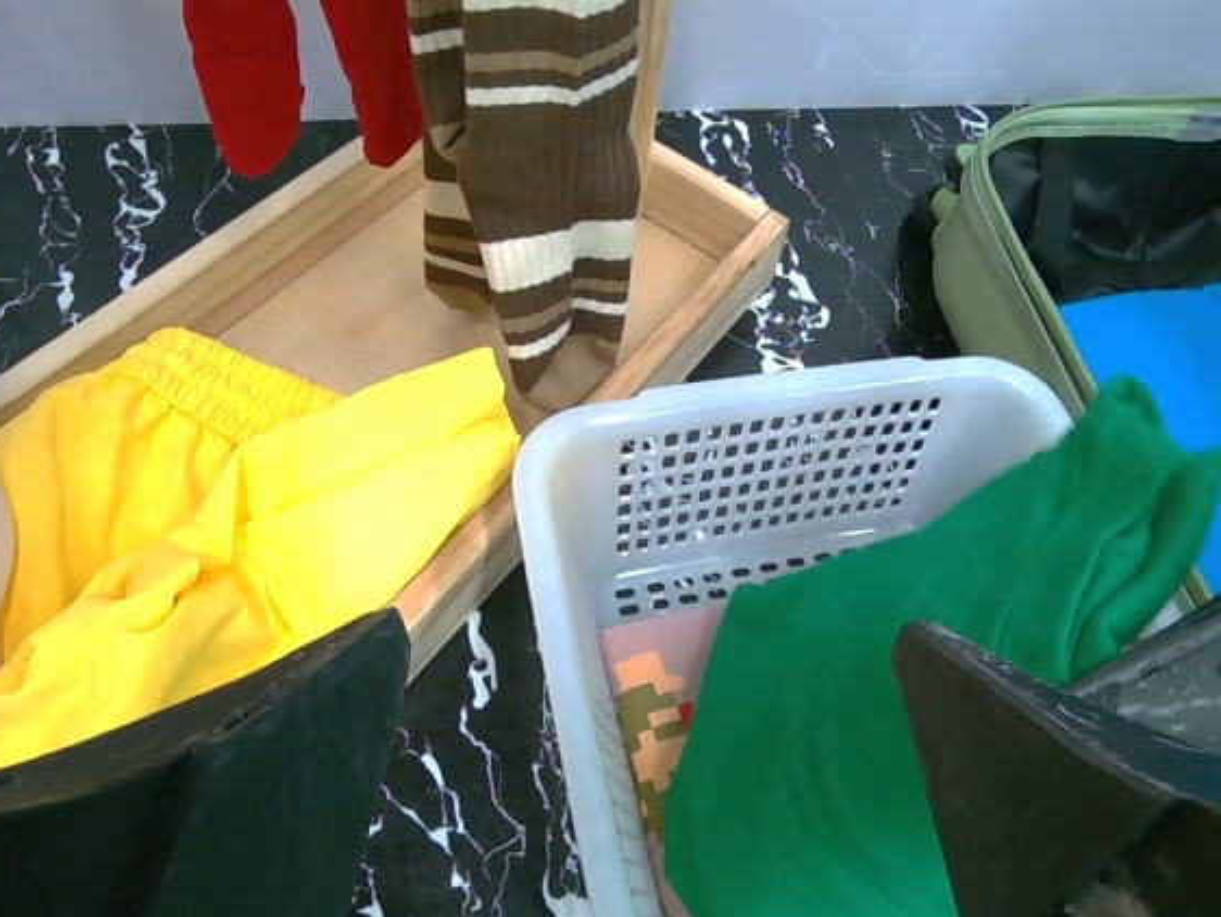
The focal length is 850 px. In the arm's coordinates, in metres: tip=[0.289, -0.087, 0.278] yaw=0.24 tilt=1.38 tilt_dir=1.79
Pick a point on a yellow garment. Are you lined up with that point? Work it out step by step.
Yellow garment: at (214, 509)
Going straight down, the gripper lands at: (599, 816)
Error right in the image ≈ -0.160 m
Error up in the image ≈ 0.115 m
Image right, in the arm's axes = (cos(yaw), sin(yaw)) = (cos(0.24), sin(0.24)) = (0.971, 0.238)
Image up, in the arm's axes = (-sin(yaw), cos(yaw)) = (-0.238, 0.971)
Move = error right · image right + error up · image up = -0.160 · (0.971, 0.238) + 0.115 · (-0.238, 0.971) = (-0.183, 0.074) m
Target = tip + move = (0.289, -0.087) + (-0.183, 0.074) = (0.106, -0.013) m
Distance to move = √((-0.183)² + 0.074²) = 0.197 m
Lined up (within 0.02 m)? 0.197 ≥ 0.02, so no
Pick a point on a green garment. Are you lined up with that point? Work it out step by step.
Green garment: at (802, 852)
Going straight down, the gripper lands at: (599, 816)
Error right in the image ≈ 0.074 m
Error up in the image ≈ -0.009 m
Image right, in the arm's axes = (cos(yaw), sin(yaw)) = (cos(0.24), sin(0.24)) = (0.971, 0.238)
Image up, in the arm's axes = (-sin(yaw), cos(yaw)) = (-0.238, 0.971)
Move = error right · image right + error up · image up = 0.074 · (0.971, 0.238) + (-0.009) · (-0.238, 0.971) = (0.074, 0.009) m
Target = tip + move = (0.289, -0.087) + (0.074, 0.009) = (0.363, -0.078) m
Distance to move = √(0.074² + 0.009²) = 0.075 m
Lined up (within 0.02 m)? 0.075 ≥ 0.02, so no
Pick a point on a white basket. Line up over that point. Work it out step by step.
White basket: at (668, 498)
Going straight down, the gripper lands at: (599, 816)
Error right in the image ≈ 0.029 m
Error up in the image ≈ 0.161 m
Image right, in the arm's axes = (cos(yaw), sin(yaw)) = (cos(0.24), sin(0.24)) = (0.971, 0.238)
Image up, in the arm's axes = (-sin(yaw), cos(yaw)) = (-0.238, 0.971)
Move = error right · image right + error up · image up = 0.029 · (0.971, 0.238) + 0.161 · (-0.238, 0.971) = (-0.010, 0.163) m
Target = tip + move = (0.289, -0.087) + (-0.010, 0.163) = (0.279, 0.076) m
Distance to move = √((-0.010)² + 0.163²) = 0.163 m
Lined up to begin with (within 0.02 m)? 0.163 ≥ 0.02, so no
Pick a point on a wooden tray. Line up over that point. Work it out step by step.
Wooden tray: at (309, 283)
Going straight down, the gripper lands at: (599, 816)
Error right in the image ≈ -0.182 m
Error up in the image ≈ 0.315 m
Image right, in the arm's axes = (cos(yaw), sin(yaw)) = (cos(0.24), sin(0.24)) = (0.971, 0.238)
Image up, in the arm's axes = (-sin(yaw), cos(yaw)) = (-0.238, 0.971)
Move = error right · image right + error up · image up = -0.182 · (0.971, 0.238) + 0.315 · (-0.238, 0.971) = (-0.252, 0.263) m
Target = tip + move = (0.289, -0.087) + (-0.252, 0.263) = (0.037, 0.176) m
Distance to move = √((-0.252)² + 0.263²) = 0.364 m
Lined up to begin with (within 0.02 m)? 0.364 ≥ 0.02, so no
